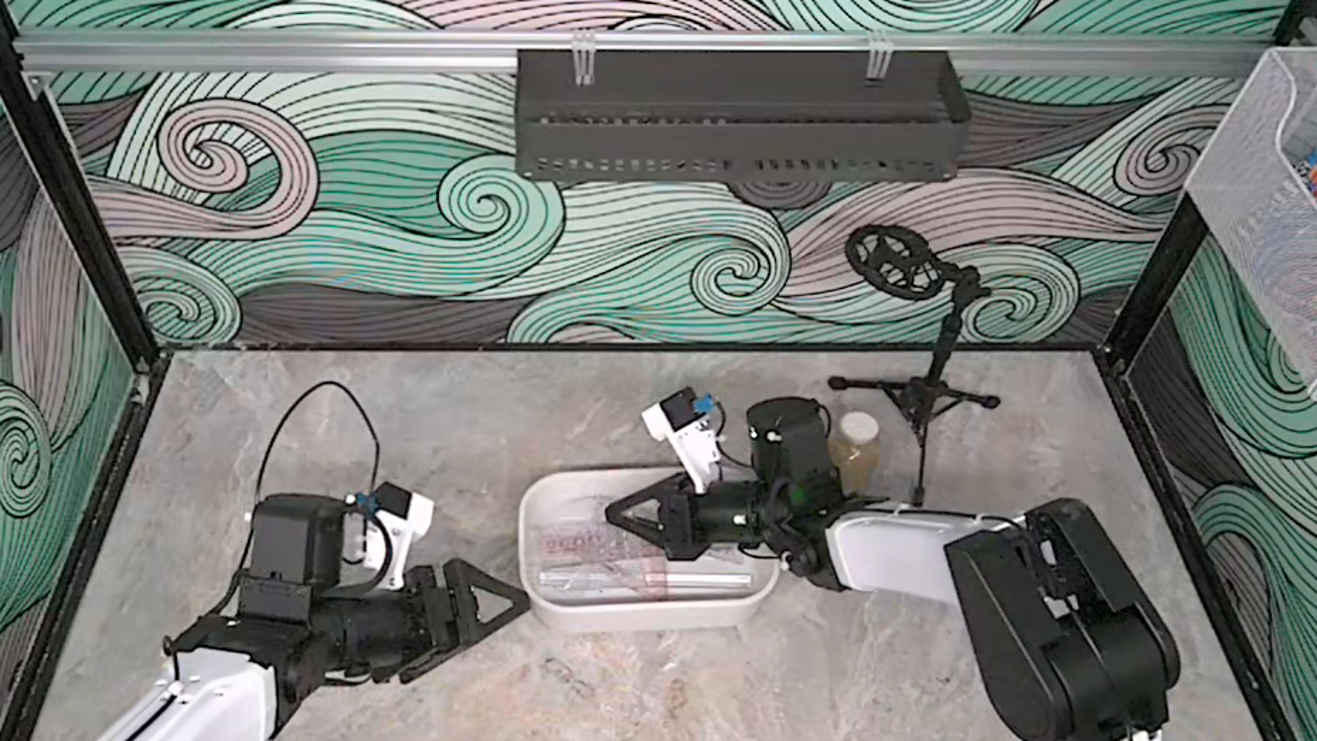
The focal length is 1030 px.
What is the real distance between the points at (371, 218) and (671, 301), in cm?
36.0
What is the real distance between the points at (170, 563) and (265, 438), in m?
0.174
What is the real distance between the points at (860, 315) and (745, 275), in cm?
15.2
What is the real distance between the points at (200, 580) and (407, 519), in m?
0.335
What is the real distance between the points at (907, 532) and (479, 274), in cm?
63.3
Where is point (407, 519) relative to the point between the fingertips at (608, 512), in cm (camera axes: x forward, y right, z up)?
-17.1, -16.4, 0.8
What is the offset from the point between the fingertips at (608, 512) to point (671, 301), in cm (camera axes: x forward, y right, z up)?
23.7, 8.1, 23.3
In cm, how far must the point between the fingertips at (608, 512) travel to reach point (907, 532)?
34.6
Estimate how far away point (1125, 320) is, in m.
1.237
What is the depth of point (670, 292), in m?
1.221
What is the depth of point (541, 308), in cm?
123.6
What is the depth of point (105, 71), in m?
1.006
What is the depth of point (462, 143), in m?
1.083
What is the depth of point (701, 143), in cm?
91.2
